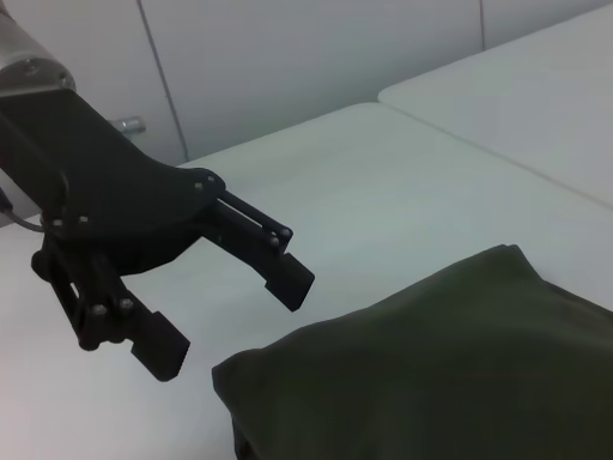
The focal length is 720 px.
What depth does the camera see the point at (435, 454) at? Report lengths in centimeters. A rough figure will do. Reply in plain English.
From the viewpoint of this photo, the point at (435, 454) is 35 cm away.
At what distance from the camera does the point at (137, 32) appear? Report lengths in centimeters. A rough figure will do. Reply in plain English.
The range from the camera to the point at (137, 32) is 76 cm.
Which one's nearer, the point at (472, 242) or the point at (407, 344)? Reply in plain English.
Weighing the point at (472, 242) against the point at (407, 344) for camera distance, the nearer is the point at (407, 344).
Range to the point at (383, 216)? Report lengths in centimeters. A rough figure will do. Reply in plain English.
From the lens, the point at (383, 216) is about 57 cm away.
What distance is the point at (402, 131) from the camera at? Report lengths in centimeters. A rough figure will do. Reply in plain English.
From the lens, the point at (402, 131) is about 72 cm away.
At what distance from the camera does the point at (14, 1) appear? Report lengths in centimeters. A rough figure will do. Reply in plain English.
From the lens, the point at (14, 1) is about 71 cm away.
